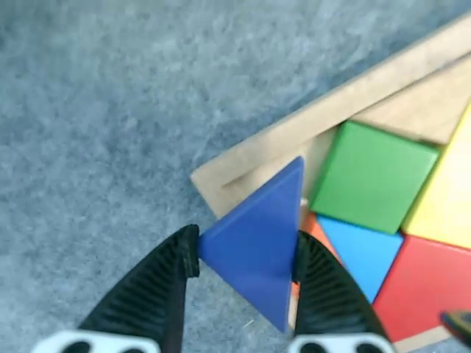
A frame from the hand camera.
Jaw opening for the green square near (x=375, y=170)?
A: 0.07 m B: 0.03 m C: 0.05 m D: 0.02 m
B
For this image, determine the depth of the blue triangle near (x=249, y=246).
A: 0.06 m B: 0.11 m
B
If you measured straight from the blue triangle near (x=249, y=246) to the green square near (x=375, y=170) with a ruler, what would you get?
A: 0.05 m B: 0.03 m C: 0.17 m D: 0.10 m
A
